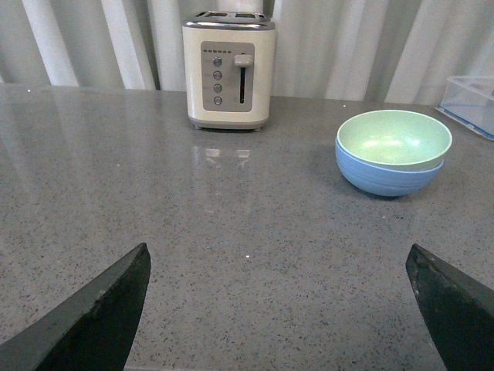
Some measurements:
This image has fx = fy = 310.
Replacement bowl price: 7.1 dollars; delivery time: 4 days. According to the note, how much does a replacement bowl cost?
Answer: A replacement bowl costs 7.1 dollars.
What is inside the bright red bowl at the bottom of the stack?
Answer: The bottom bowl in the stack is blue, not red, and it has another bowl sitting in it.
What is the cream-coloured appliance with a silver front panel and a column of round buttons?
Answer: It is a toaster.
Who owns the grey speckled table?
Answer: Can't tell from the photo.
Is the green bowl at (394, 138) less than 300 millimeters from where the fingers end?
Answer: No
